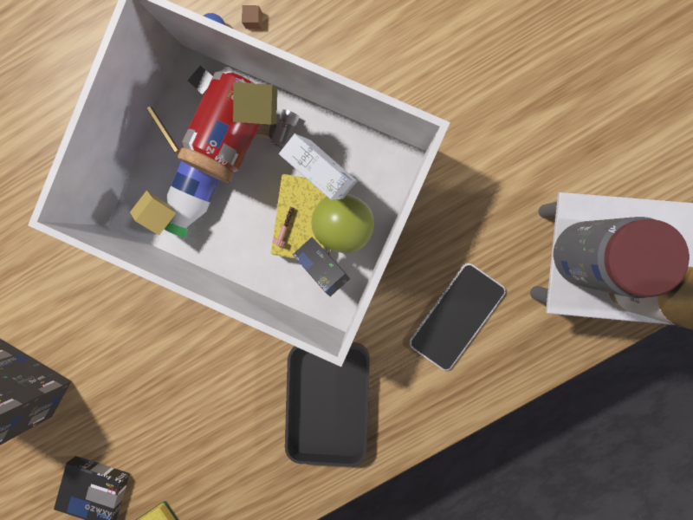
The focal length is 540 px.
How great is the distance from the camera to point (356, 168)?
76.9 centimetres

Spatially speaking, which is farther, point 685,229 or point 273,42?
point 273,42

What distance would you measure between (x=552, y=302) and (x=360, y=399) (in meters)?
0.305

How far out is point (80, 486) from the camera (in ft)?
2.575

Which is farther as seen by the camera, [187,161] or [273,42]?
[273,42]

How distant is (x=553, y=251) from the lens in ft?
2.119

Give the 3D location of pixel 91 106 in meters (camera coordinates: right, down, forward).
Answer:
(-0.300, -0.181, 0.631)

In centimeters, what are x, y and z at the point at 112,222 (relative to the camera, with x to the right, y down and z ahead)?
(-34.6, -5.6, 79.1)

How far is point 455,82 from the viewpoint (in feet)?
2.492

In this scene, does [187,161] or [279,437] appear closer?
[187,161]

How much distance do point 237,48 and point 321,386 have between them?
0.469 m

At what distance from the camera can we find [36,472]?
81.6 cm

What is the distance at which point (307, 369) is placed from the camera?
2.572 feet

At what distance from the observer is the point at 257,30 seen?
77.2cm

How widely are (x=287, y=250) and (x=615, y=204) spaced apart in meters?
0.417

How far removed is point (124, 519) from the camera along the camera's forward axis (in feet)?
2.662

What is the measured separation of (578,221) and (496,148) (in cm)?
17.6

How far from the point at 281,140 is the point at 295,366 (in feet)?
1.062

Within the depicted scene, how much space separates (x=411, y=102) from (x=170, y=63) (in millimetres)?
349

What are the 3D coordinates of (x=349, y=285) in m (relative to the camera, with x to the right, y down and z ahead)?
(0.004, 0.037, 0.776)

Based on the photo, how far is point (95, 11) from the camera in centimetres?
78.4
